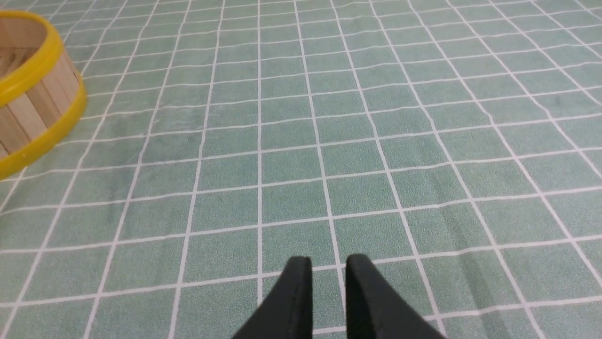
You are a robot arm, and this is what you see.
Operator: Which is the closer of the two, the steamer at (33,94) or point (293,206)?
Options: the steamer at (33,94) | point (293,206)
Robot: point (293,206)
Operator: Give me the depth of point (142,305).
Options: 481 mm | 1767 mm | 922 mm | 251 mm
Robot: 251 mm
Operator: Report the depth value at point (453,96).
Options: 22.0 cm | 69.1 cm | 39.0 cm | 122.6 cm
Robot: 39.0 cm
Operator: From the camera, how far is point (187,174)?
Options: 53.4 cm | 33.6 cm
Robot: 33.6 cm
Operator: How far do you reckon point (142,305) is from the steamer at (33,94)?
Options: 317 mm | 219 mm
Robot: 219 mm
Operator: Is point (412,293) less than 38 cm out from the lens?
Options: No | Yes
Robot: Yes
